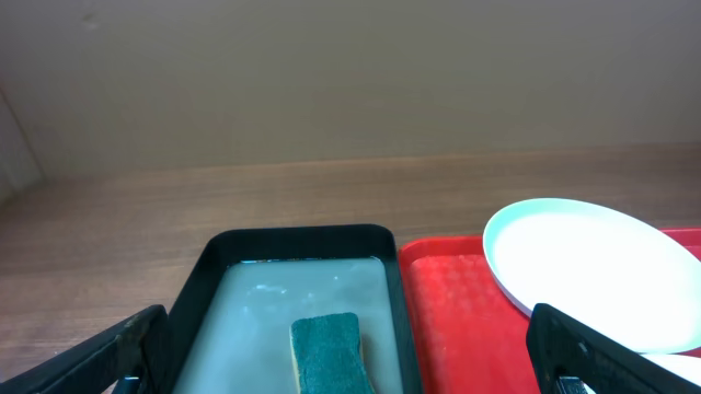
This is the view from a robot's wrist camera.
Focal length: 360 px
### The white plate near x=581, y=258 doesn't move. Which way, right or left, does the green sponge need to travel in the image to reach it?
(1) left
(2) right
2

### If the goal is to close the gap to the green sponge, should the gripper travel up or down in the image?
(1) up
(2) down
2

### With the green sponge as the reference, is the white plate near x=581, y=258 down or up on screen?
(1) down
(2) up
2

